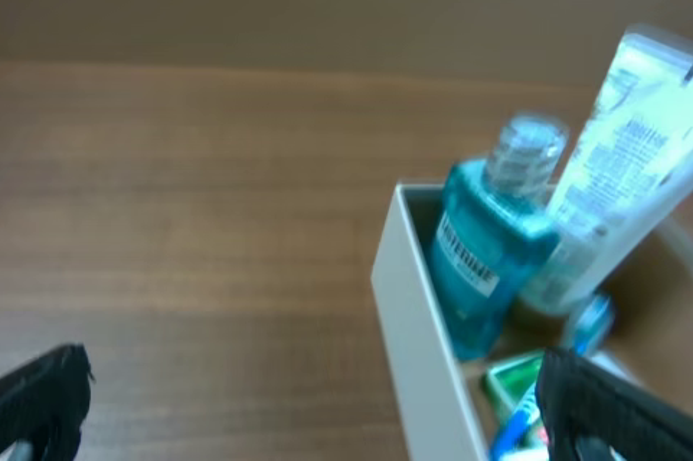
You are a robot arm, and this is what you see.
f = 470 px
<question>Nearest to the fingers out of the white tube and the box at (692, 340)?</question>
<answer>The white tube is the closer one.</answer>
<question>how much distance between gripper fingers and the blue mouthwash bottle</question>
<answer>It measures 0.190 metres.</answer>
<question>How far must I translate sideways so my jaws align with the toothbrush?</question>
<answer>Close to 0.178 metres right.</answer>
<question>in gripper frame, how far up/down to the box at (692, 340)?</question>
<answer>It's 0.133 metres down in the gripper's frame.</answer>
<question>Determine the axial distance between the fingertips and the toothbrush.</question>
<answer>0.166 metres from the fingertips.</answer>
